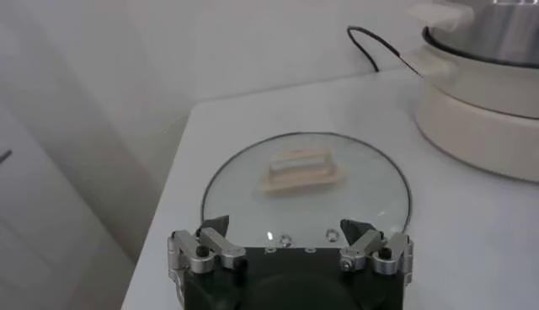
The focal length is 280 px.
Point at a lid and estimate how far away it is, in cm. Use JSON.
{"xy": [307, 180], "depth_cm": 35.7}
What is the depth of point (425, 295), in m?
0.27
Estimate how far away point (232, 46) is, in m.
0.61
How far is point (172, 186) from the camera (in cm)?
44.7
